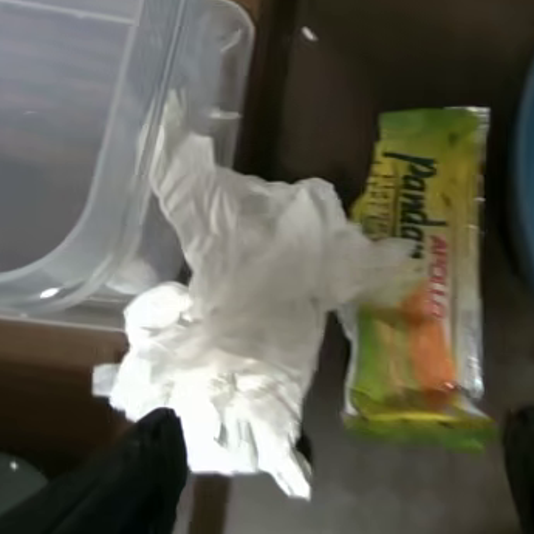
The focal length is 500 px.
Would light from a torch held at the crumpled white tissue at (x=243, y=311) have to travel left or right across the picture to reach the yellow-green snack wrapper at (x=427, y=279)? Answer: right
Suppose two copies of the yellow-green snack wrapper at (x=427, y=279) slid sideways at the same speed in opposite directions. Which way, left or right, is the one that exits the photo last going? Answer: left
